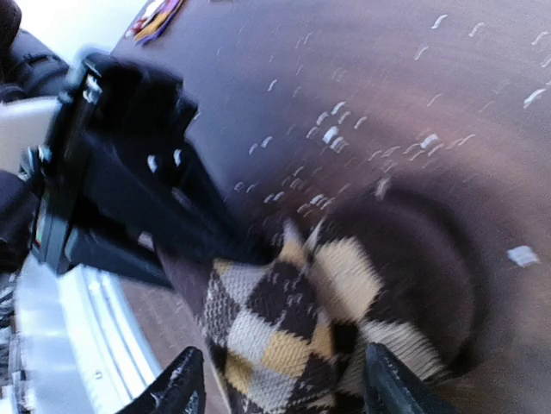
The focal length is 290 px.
range to the surface at [374, 177] (metres) = 0.125
the surface at [314, 326] range from camera (metres) = 0.088
estimated depth of the surface at [71, 49] (metres) = 0.475
the surface at [141, 129] distance to camera (metres) = 0.108
estimated depth of the surface at [234, 250] (metres) = 0.105
the surface at [45, 121] depth (from camera) (metres) = 0.081
